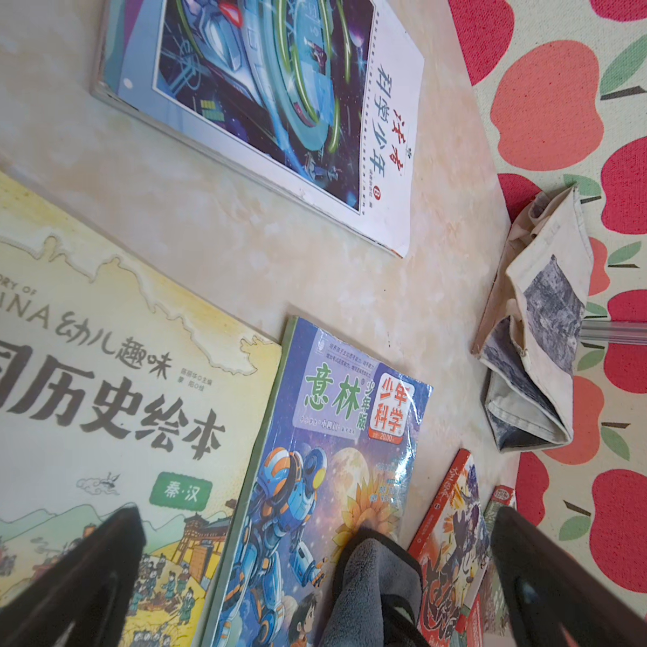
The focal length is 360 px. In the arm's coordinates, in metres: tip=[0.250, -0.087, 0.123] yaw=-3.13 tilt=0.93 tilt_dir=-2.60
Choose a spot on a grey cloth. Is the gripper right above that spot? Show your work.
Grey cloth: at (375, 612)
Where the gripper would land: (139, 427)
Offset right in the picture ≈ 0.149 m
Offset up in the picture ≈ -0.160 m
Picture right, in the arm's axes = (cos(yaw), sin(yaw)) = (cos(-3.13), sin(-3.13)) = (-1.000, -0.012)
Picture up, in the arm's axes = (-sin(yaw), cos(yaw)) = (0.012, -1.000)
Move = offset right × picture right + offset up × picture up = 0.149 × (-1.000, -0.012) + (-0.160) × (0.012, -1.000) = (-0.151, 0.158) m
Target = tip + move = (0.250, -0.087) + (-0.151, 0.158) = (0.099, 0.071) m
Length of the move = √((-0.151)² + 0.158²) = 0.219 m
Lined up (within 0.02 m)? 0.219 ≥ 0.02, so no
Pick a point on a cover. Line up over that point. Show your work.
Cover: at (329, 483)
Where the gripper would land: (139, 427)
Offset right in the picture ≈ 0.133 m
Offset up in the picture ≈ -0.074 m
Picture right, in the arm's axes = (cos(yaw), sin(yaw)) = (cos(-3.13), sin(-3.13)) = (-1.000, -0.012)
Picture up, in the arm's axes = (-sin(yaw), cos(yaw)) = (0.012, -1.000)
Move = offset right × picture right + offset up × picture up = 0.133 × (-1.000, -0.012) + (-0.074) × (0.012, -1.000) = (-0.134, 0.072) m
Target = tip + move = (0.250, -0.087) + (-0.134, 0.072) = (0.116, -0.015) m
Length of the move = √((-0.134)² + 0.072²) = 0.152 m
Lined up before the move (within 0.02 m)? 0.152 ≥ 0.02, so no
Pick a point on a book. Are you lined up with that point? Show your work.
Book: at (278, 84)
Where the gripper would land: (139, 427)
Offset right in the picture ≈ 0.084 m
Offset up in the picture ≈ 0.175 m
Picture right, in the arm's axes = (cos(yaw), sin(yaw)) = (cos(-3.13), sin(-3.13)) = (-1.000, -0.012)
Picture up, in the arm's axes = (-sin(yaw), cos(yaw)) = (0.012, -1.000)
Move = offset right × picture right + offset up × picture up = 0.084 × (-1.000, -0.012) + 0.175 × (0.012, -1.000) = (-0.082, -0.176) m
Target = tip + move = (0.250, -0.087) + (-0.082, -0.176) = (0.168, -0.263) m
Length of the move = √((-0.082)² + (-0.176)²) = 0.194 m
Lined up (within 0.02 m)? 0.194 ≥ 0.02, so no
